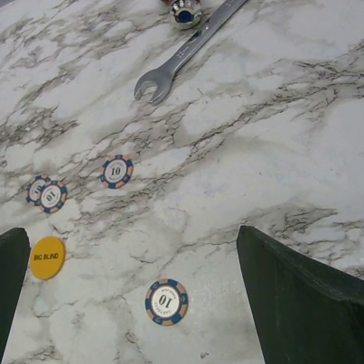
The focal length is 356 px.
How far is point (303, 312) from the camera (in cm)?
8.9
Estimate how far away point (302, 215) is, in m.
0.289
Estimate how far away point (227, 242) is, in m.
0.309
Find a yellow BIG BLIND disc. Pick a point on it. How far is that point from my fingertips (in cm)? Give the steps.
Where the fingertips would meet: at (132, 236), depth ≈ 14.9 cm
Yellow BIG BLIND disc: at (46, 257), depth ≈ 39.1 cm
Ahead = object depth − fingertip depth = 39.1 − 14.9 = 24.2 cm
Right of the fingertips ≈ -10.5 cm
Down from the fingertips ≈ 5.6 cm
Total distance = √(ahead² + right² + down²) = √(24.2² + (-10.5)² + 5.6²) = 27.0 cm
